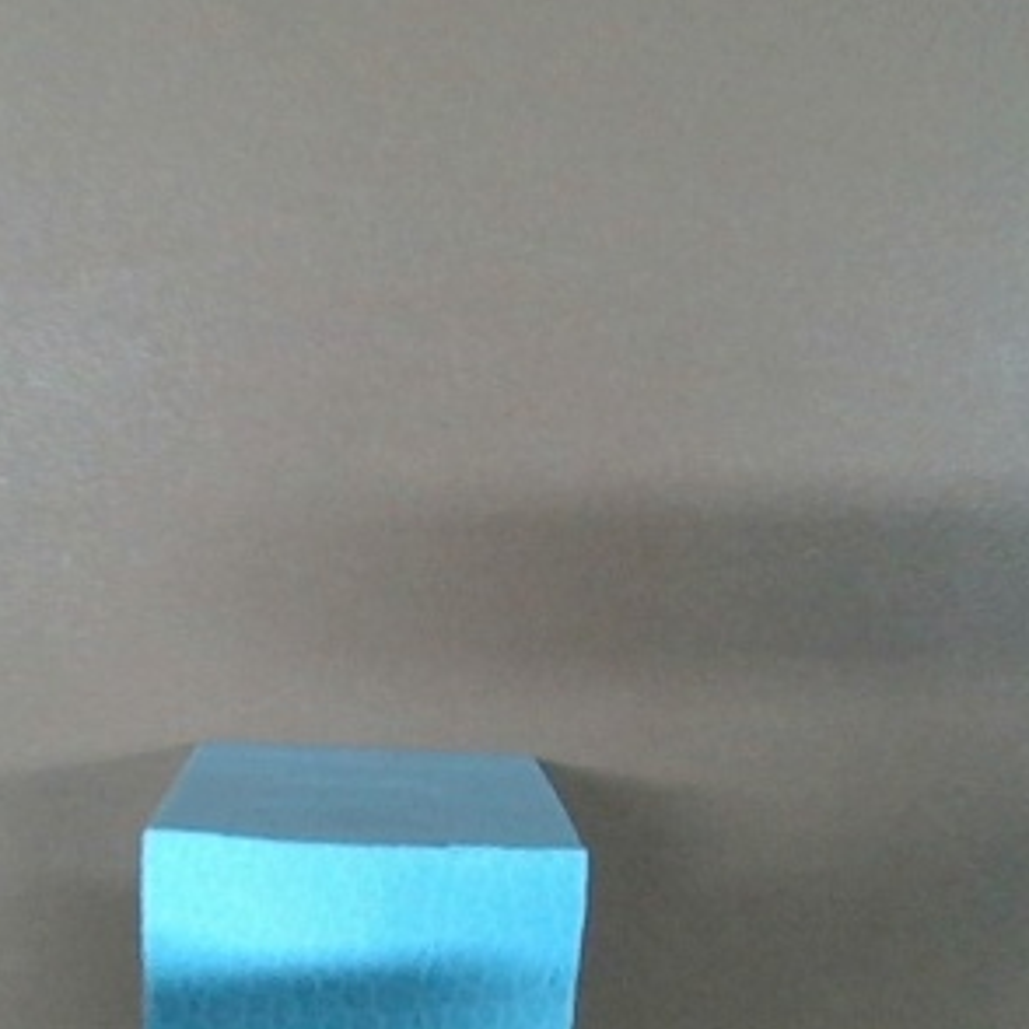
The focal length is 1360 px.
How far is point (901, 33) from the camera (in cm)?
22.9
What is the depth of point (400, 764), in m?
0.23
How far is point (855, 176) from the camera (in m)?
0.23
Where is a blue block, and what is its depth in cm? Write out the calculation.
Position in the image: (355, 1002)
Edge pixels: (141, 996), (575, 1016)
Size in pixels = √((575 − 141)² + (1016 − 996)²) = 434 px
True size ≈ 5.5 cm
Distance from the camera = focal length × true size / size in pixels = 1360 × 5.5 / 434 = 17.2 cm
